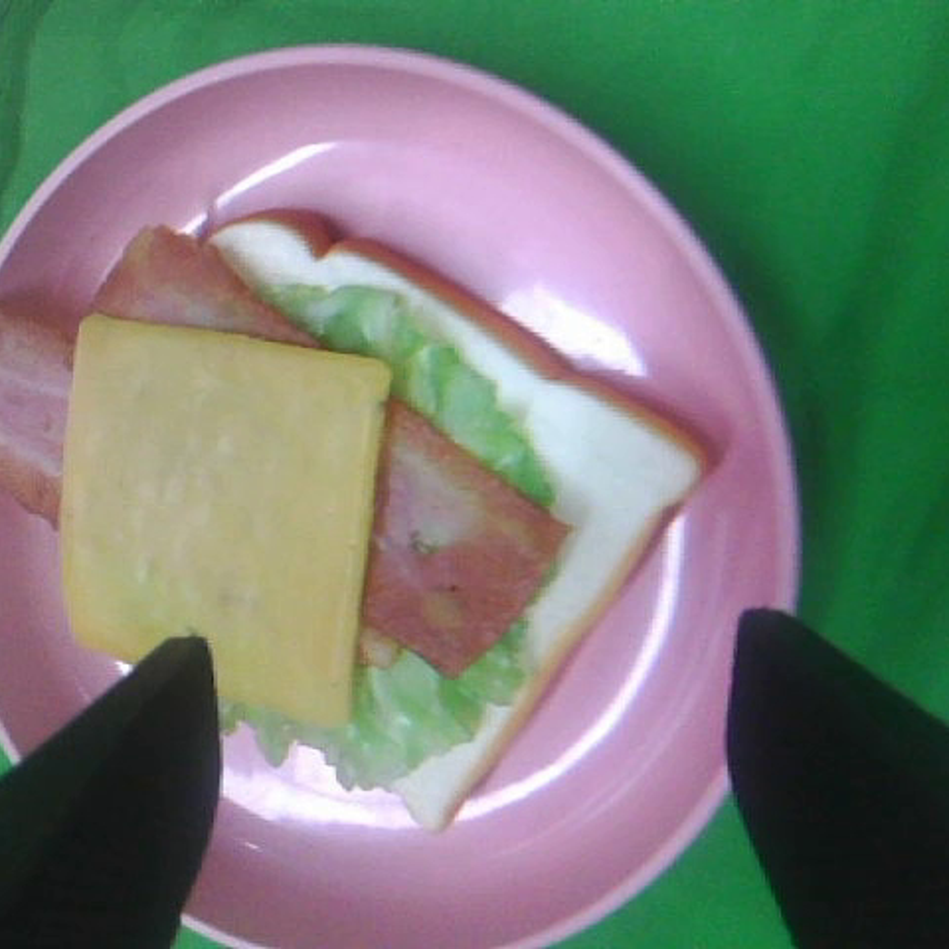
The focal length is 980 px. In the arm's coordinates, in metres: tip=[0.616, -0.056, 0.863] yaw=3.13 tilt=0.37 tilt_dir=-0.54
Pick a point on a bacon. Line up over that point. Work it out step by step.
Bacon: pixel (465, 548)
Spot straight below the gripper: (591, 504)
Offset right in the picture ≈ -0.026 m
Offset up in the picture ≈ -0.010 m
Picture right, in the arm's axes = (cos(yaw), sin(yaw)) = (cos(3.13), sin(3.13)) = (-1.000, 0.012)
Picture up, in the arm's axes = (-sin(yaw), cos(yaw)) = (-0.012, -1.000)
Move = offset right × picture right + offset up × picture up = -0.026 × (-1.000, 0.012) + (-0.010) × (-0.012, -1.000) = (0.026, 0.010) m
New position = tip + move = (0.616, -0.056) + (0.026, 0.010) = (0.642, -0.046) m
Distance to move = √(0.026² + 0.010²) = 0.028 m
Lined up already (within 0.02 m)? 0.028 ≥ 0.02, so no
